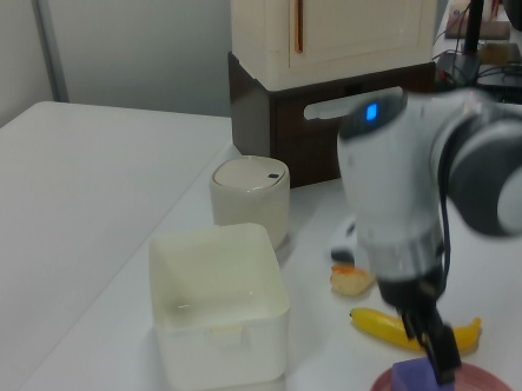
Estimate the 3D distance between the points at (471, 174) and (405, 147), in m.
0.071
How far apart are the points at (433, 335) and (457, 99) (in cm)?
25.0
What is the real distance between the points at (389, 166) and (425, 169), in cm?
4.7
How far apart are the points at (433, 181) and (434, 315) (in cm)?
15.9
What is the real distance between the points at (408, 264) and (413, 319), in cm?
10.1
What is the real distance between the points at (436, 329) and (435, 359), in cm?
3.8
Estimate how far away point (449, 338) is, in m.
0.788
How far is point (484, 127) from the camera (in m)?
0.662
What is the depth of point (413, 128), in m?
0.681
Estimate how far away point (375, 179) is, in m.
0.694
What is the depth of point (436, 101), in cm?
70.6
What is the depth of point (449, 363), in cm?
80.9
